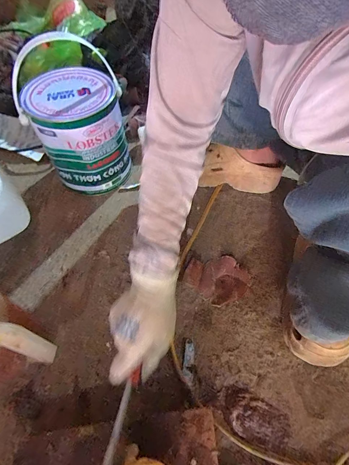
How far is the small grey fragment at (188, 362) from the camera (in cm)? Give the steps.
Opposite edges: (189, 338), (187, 380)
True span ≈ 6.8 cm
Apparent span = √((189 − 187)² + (380 − 338)²) = 42 px
Focal length ≈ 280 px
Depth = focal length × true span ÷ apparent span = 280 × 6.8 ÷ 42 = 45.3 cm
